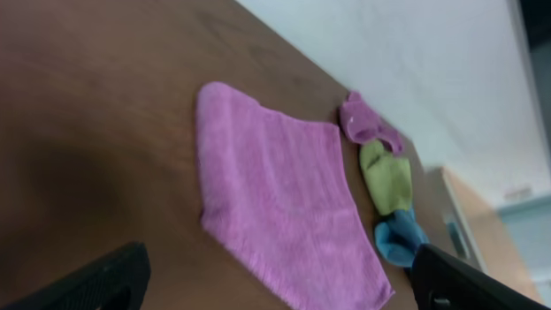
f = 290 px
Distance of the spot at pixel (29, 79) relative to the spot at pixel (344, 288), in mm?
389 millimetres

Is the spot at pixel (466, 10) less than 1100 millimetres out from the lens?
yes

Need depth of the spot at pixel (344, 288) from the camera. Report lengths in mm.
372 millimetres

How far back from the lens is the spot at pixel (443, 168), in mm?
1305 millimetres

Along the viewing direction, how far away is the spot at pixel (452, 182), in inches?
52.5 inches

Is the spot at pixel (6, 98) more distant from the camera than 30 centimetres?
no

